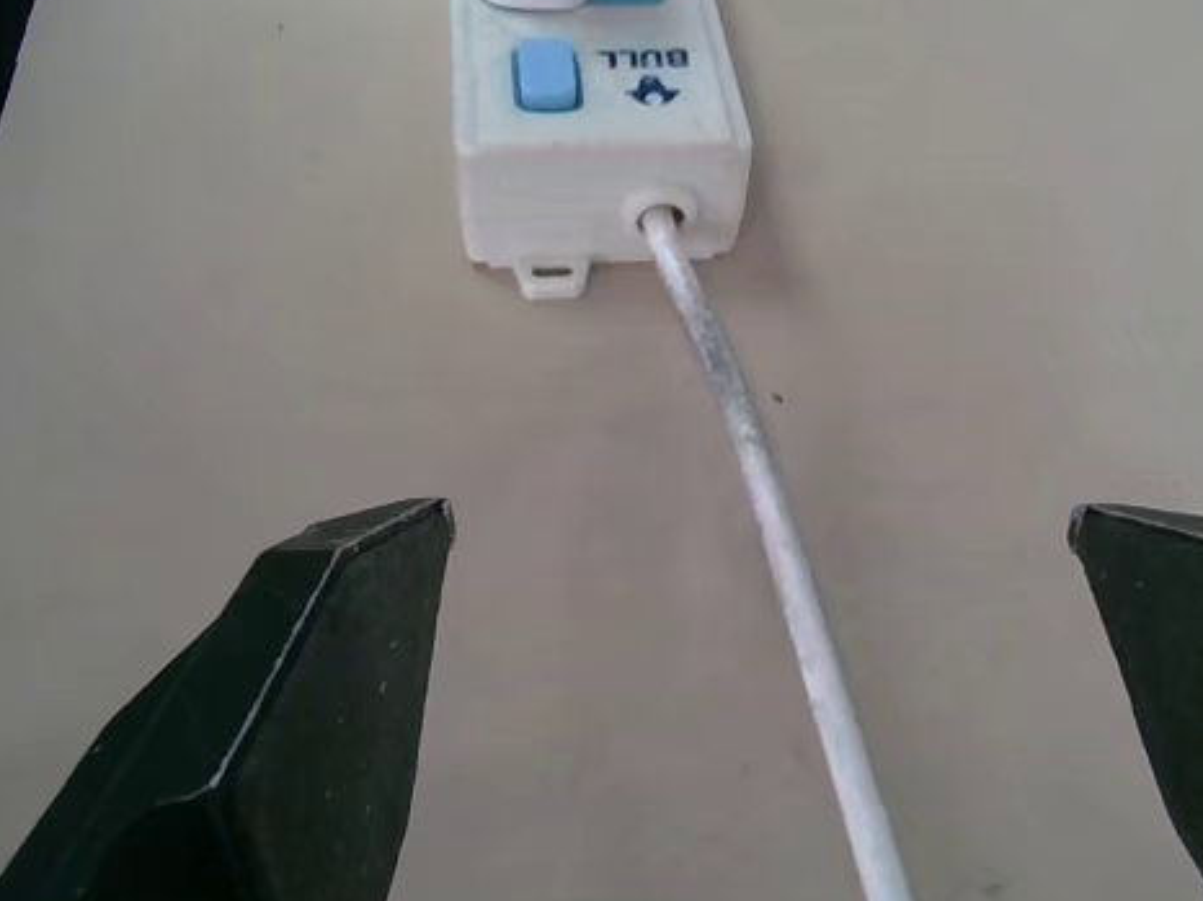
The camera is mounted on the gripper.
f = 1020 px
**For my lab report, what is the width of the small blue switch, in centimetres? Just the number.**
1.2

**How far back from the lens is the small blue switch, in centimetres? Just the number.**
18.6

